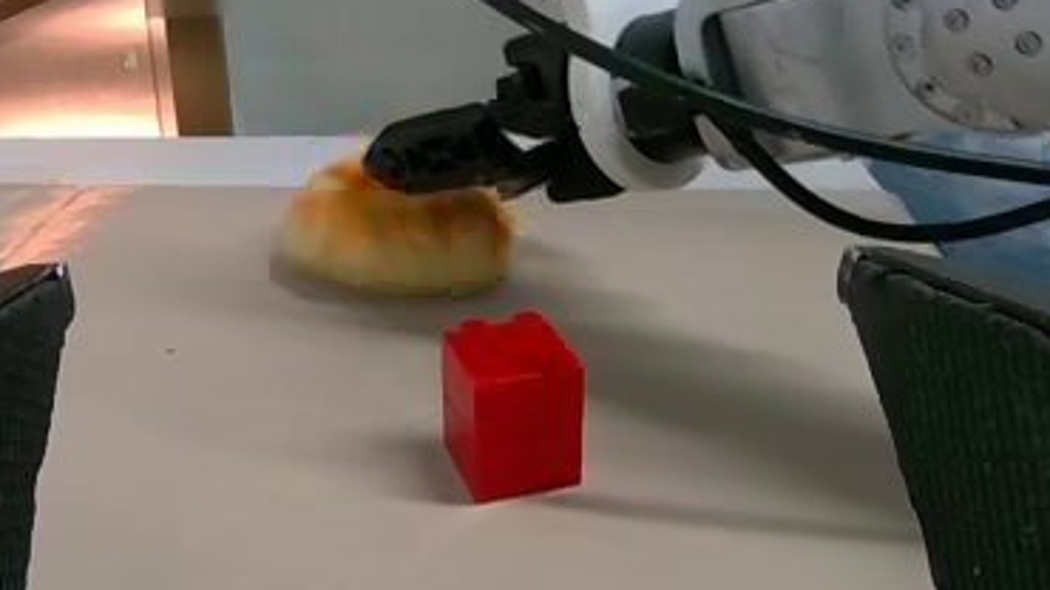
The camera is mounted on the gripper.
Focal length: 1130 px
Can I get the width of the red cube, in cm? 3.7
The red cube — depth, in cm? 28.9
